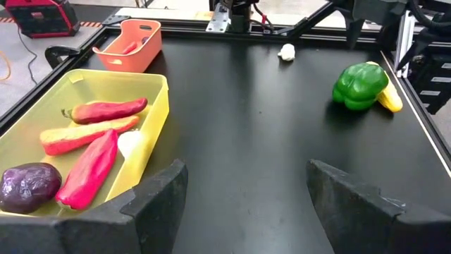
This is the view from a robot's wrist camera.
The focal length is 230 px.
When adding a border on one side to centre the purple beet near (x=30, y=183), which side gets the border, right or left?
left
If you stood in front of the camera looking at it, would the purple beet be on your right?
yes
